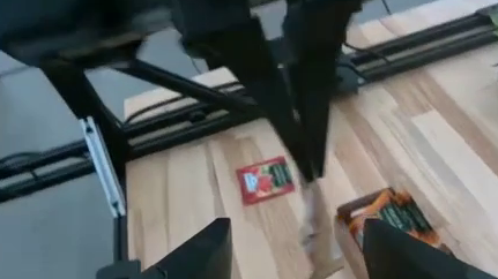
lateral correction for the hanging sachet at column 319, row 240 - Right
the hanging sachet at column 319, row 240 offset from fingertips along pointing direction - 4 cm
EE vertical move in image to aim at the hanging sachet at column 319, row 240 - Down
